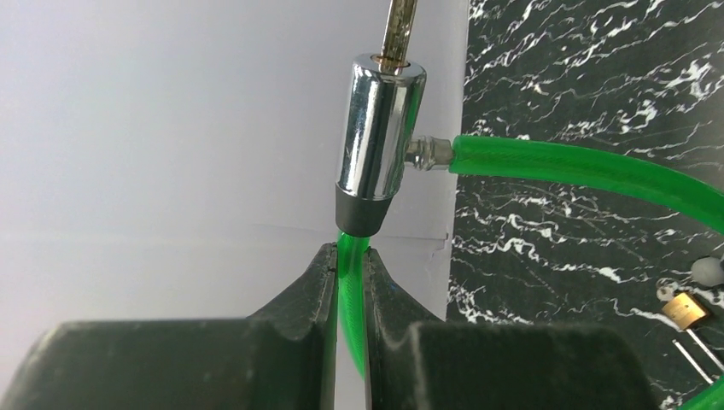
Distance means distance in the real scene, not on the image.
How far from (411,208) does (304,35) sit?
0.402 meters

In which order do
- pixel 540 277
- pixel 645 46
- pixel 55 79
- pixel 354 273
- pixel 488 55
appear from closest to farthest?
pixel 354 273
pixel 645 46
pixel 540 277
pixel 55 79
pixel 488 55

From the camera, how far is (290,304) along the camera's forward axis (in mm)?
85

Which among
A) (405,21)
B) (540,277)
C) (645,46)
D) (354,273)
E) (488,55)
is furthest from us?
(488,55)

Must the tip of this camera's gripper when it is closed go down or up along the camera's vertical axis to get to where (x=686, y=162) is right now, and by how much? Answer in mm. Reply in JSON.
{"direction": "up", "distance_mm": 65}

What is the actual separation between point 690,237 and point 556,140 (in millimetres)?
217

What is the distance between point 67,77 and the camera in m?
0.590

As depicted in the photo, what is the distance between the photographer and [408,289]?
31.13 inches

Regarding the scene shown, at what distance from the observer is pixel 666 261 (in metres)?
0.387

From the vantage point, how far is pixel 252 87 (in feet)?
2.205

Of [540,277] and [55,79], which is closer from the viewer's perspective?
[540,277]

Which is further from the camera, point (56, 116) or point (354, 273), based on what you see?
point (56, 116)

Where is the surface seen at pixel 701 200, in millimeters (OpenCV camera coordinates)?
(116, -3, 122)

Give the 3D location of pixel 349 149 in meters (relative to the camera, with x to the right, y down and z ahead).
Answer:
(-0.002, -0.019, 0.117)

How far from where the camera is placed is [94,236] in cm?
62.0

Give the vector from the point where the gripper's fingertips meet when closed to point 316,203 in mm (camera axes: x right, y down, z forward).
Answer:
(-74, -27, 571)

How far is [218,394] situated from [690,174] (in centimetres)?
49.3

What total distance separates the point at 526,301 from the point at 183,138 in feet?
2.073

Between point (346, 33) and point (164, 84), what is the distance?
34.6cm

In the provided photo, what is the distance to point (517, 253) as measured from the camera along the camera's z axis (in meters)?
0.597

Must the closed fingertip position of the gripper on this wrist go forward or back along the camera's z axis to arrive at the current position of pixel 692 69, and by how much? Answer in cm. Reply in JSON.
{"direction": "forward", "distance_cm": 22.5}

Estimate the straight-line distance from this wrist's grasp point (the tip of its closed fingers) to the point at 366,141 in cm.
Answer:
5.3

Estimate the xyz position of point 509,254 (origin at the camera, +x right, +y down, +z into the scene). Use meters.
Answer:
(0.258, 0.076, 0.617)

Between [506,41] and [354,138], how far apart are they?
2.171ft

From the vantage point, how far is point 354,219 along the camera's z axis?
130 mm

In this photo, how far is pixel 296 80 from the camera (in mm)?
694
